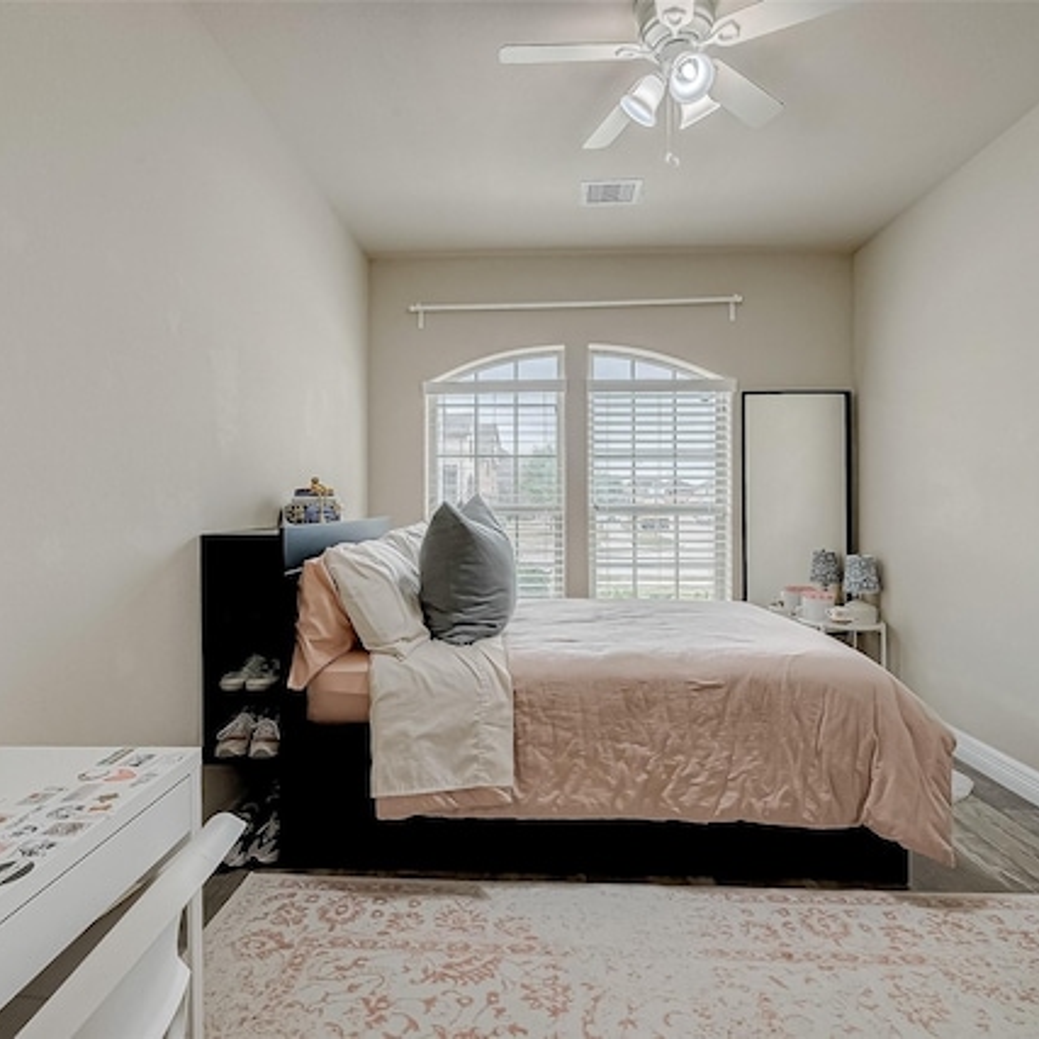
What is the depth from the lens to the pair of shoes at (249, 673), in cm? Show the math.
Edge pixels: (221, 676), (280, 676)
Real size across the view ≈ 19.7 cm
Size in pixels = 280 - 221 = 59 px
Focal length ≈ 650 px
Depth = focal length × real size / size in pixels = 650 × 19.7 / 59 = 217.0 cm
